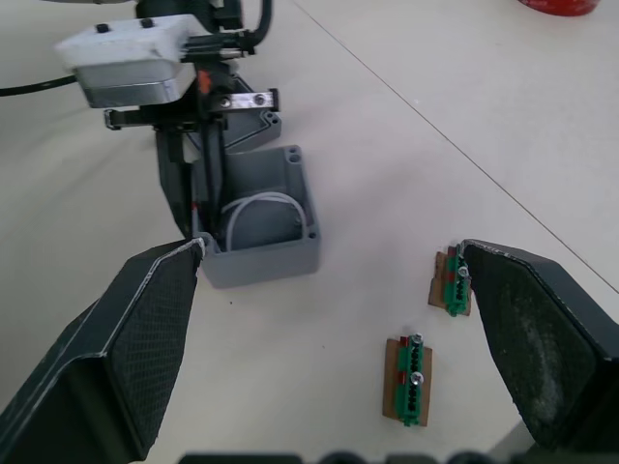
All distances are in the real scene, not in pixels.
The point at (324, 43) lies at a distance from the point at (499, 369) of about 37.2 cm.
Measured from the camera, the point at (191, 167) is 21.4 cm away.
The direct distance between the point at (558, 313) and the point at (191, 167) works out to 19.1 cm.
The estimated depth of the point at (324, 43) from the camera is 38.4 cm.
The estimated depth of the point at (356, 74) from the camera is 35.8 cm.
